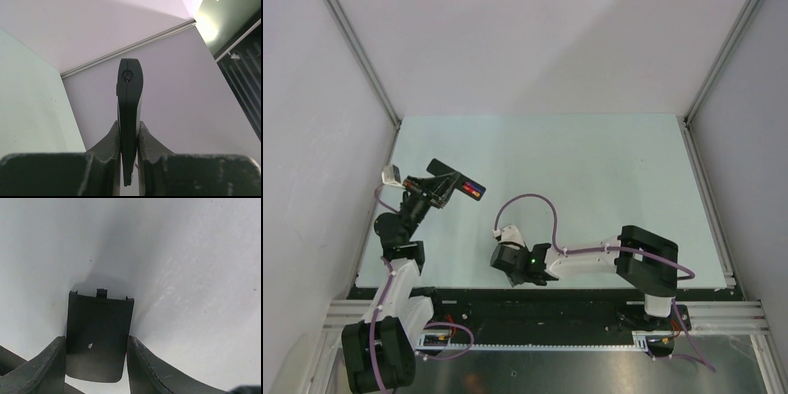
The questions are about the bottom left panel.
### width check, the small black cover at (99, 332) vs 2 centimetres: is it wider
Yes

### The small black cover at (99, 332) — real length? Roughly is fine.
The estimated length of the small black cover at (99, 332) is 6 centimetres.

